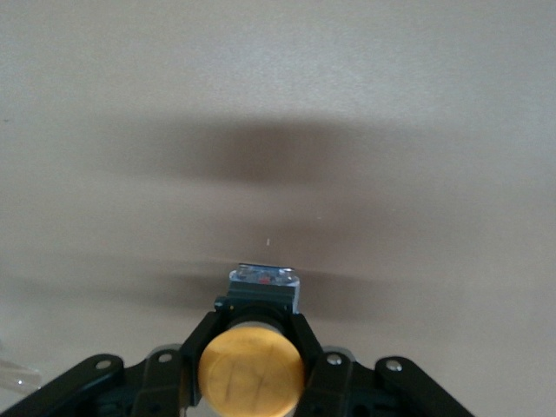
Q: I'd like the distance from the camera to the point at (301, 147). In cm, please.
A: 17.2 cm.
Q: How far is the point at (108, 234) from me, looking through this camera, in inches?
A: 7.4 in.
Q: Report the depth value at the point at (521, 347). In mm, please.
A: 197 mm.
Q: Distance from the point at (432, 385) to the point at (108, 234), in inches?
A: 6.7 in.
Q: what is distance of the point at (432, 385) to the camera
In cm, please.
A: 10.1 cm.
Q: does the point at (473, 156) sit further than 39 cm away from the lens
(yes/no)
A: No.
